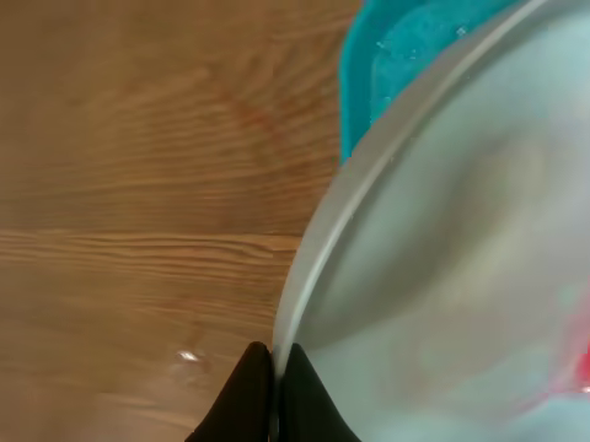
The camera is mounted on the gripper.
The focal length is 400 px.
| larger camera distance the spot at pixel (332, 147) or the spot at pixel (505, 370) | the spot at pixel (332, 147) |
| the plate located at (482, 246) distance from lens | 0.10 metres |
